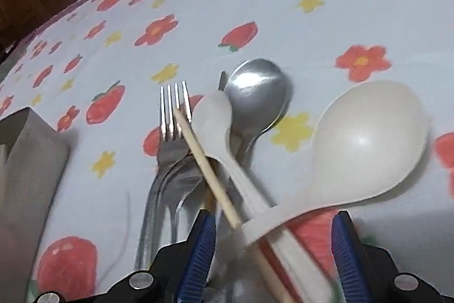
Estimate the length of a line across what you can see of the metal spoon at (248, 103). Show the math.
Real span: about 4.0 cm
Opposite edges: (226, 81), (273, 126)
Apparent span = sqrt((273 - 226)^2 + (126 - 81)^2) = 65 px
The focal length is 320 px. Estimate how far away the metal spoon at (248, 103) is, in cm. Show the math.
Distance from the camera = focal length * real span / apparent span = 320 * 4.0 / 65 = 19.7 cm
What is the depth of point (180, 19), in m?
0.322
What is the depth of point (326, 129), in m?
0.155
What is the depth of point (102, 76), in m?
0.313
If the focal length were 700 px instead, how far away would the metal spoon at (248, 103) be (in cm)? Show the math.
Distance from the camera = focal length * real span / apparent span = 700 * 4.0 / 65 = 43.1 cm
